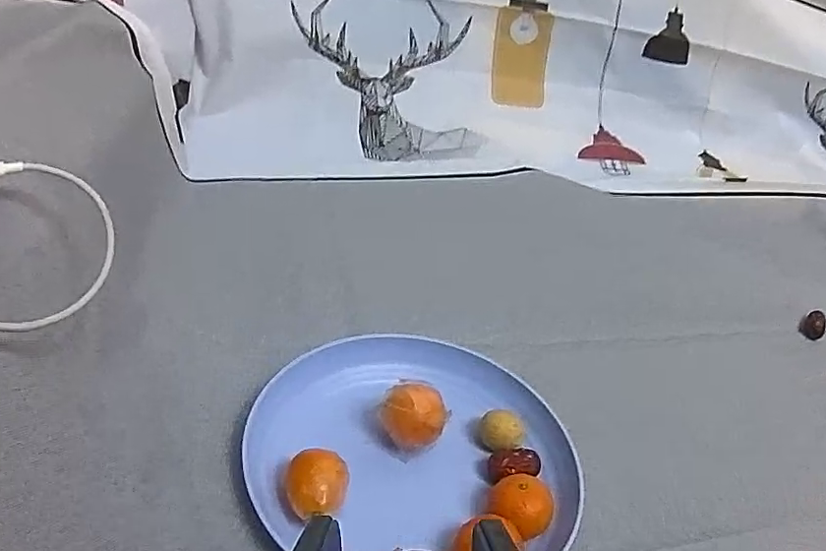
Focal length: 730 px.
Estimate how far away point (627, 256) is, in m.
0.622
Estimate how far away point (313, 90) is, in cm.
67.7
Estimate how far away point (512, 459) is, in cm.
42.3
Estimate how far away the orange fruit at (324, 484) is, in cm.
38.2
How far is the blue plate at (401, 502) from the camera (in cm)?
42.8
